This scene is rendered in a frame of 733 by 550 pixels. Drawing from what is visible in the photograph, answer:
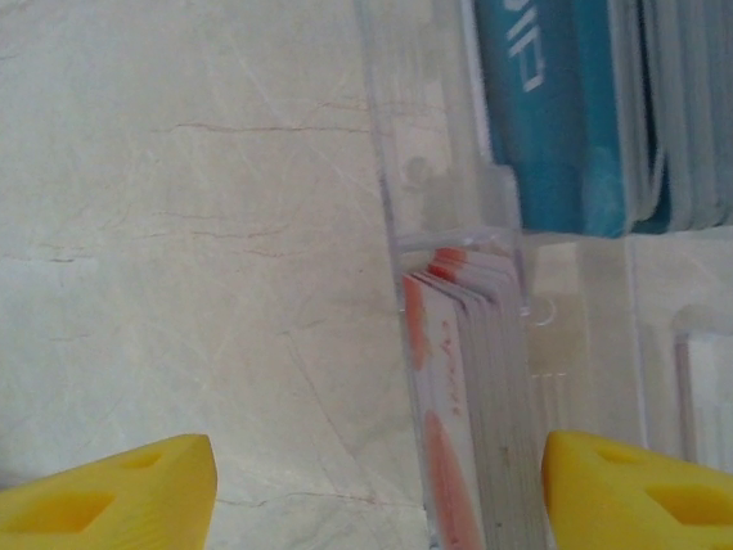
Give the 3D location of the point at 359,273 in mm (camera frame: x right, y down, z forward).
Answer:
(-2, -1, 147)

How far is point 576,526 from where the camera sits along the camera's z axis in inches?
3.13

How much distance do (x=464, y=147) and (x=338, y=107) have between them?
3.7 cm

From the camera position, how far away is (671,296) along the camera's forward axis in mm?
131

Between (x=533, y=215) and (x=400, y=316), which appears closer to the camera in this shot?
(x=533, y=215)

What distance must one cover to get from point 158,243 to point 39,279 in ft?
0.156

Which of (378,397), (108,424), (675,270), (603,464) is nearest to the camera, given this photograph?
(603,464)

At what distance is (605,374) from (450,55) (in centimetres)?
9.6

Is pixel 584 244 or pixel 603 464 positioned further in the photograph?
pixel 584 244

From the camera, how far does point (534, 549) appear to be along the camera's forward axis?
0.092 m

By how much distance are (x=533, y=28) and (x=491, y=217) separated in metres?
0.067

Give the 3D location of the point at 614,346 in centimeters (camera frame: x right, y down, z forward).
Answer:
(6.7, 1.9, 13.5)

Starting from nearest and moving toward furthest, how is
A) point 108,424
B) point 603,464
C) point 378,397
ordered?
point 603,464 < point 378,397 < point 108,424

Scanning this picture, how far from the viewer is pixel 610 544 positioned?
0.224ft

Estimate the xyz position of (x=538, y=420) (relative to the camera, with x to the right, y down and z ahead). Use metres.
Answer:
(0.048, 0.041, 0.142)

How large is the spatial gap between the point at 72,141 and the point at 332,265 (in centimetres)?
9.3

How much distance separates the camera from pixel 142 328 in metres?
0.164

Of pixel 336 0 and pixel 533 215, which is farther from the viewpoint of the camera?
pixel 336 0

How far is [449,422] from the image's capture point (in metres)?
0.103

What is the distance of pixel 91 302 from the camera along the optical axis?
166 millimetres

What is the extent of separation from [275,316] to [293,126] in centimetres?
5.6

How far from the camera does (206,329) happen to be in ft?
0.522

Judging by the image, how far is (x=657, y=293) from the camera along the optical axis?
0.431 ft
